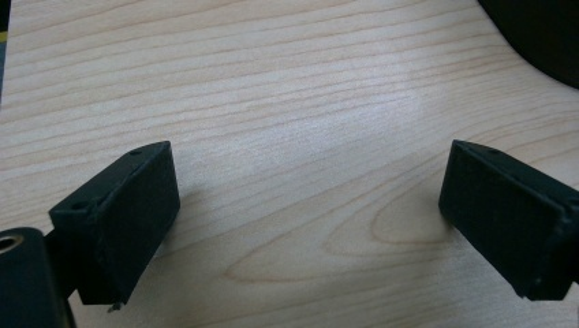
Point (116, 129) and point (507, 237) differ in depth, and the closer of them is point (507, 237).
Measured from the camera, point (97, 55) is twelve centimetres away.
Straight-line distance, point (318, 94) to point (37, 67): eleven centimetres.
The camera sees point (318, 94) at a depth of eleven centimetres.
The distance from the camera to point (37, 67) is twelve centimetres.
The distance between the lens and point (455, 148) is eight centimetres.
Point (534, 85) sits twelve centimetres from the camera.
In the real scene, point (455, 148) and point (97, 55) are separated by fourteen centimetres, point to point.
